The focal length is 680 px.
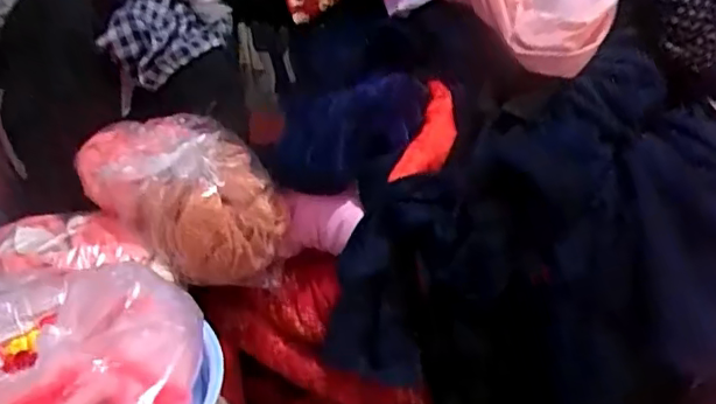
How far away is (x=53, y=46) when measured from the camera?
35.99 inches

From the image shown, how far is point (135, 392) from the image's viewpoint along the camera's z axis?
0.550 m

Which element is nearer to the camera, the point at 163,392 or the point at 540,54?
the point at 163,392

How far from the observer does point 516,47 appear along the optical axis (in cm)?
75.2

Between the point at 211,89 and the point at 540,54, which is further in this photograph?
the point at 211,89

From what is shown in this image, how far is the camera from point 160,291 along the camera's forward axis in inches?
24.56

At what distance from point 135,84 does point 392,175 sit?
34.9 cm

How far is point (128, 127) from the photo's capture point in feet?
2.576

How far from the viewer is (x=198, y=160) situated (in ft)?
2.574

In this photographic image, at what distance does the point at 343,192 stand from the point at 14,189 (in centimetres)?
60.5

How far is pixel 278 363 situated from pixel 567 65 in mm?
535

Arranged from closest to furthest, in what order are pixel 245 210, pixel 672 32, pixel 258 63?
pixel 672 32, pixel 245 210, pixel 258 63

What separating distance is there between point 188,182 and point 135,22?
0.226m

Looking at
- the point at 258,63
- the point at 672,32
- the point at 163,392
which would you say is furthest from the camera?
the point at 258,63

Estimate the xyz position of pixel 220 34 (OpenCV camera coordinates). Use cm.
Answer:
(-17.7, -21.6, 88.3)

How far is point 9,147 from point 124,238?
0.431 m

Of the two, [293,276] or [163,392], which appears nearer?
[163,392]

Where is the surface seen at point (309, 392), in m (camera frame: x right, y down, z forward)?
(-0.067, 0.265, 0.949)

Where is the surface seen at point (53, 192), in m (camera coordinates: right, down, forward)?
(-0.485, -0.016, 1.087)

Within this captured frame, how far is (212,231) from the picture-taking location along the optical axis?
766 mm

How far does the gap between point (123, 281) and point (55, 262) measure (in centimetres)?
18.7

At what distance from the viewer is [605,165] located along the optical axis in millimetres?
739

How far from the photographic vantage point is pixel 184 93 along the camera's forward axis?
85.6 cm
